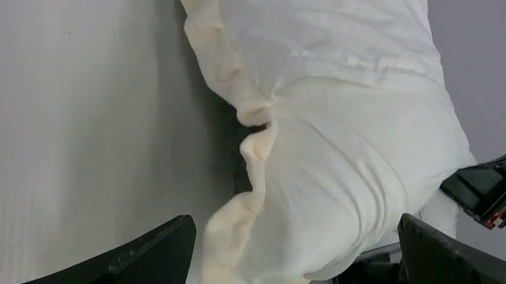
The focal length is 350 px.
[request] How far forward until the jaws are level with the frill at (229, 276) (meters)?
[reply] Around 0.032 m forward.
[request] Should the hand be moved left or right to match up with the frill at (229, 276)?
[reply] Left, that's it.
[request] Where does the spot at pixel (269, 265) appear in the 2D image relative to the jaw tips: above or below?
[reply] The spot at pixel (269, 265) appears below the jaw tips in the 2D image.
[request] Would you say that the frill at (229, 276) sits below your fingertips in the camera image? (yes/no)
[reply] Yes.
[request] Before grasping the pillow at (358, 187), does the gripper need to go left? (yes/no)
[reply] no
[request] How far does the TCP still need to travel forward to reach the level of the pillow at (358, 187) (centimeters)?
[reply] That'd be 10.3 cm.
